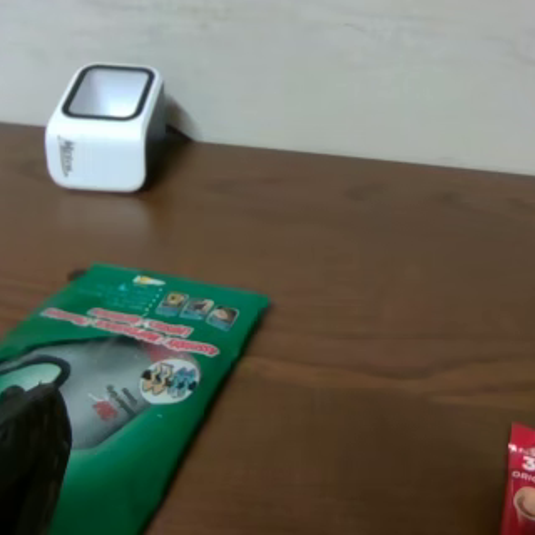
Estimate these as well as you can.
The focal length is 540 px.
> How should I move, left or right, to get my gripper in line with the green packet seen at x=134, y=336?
Left
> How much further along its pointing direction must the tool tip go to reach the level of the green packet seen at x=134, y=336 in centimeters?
19.5 centimetres
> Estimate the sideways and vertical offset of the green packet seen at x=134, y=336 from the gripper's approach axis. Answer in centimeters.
Left by 11.9 centimetres, then down by 12.0 centimetres
